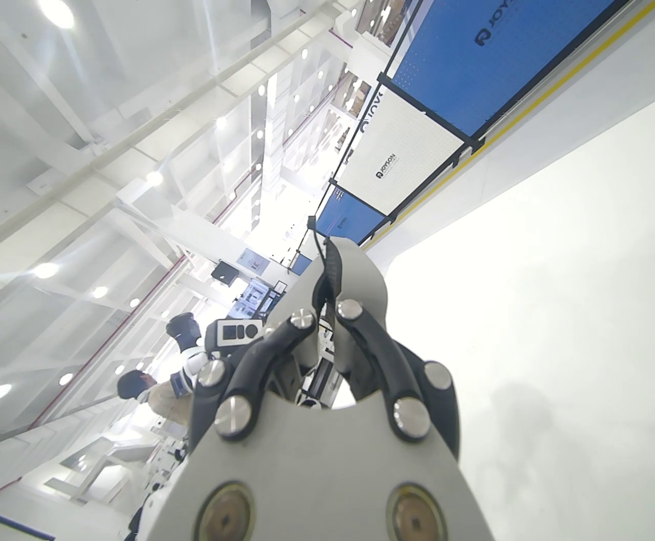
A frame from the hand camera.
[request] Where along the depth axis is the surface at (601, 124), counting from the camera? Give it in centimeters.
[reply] Around 110.8 cm.
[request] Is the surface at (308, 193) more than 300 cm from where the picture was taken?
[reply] Yep.
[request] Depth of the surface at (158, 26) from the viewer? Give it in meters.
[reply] Around 2.623 m.
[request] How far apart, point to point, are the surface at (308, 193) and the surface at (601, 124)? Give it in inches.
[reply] Around 203.9 in.
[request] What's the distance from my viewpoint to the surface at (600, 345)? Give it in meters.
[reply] Around 0.208 m.
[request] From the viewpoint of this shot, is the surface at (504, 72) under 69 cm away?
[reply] Nope.
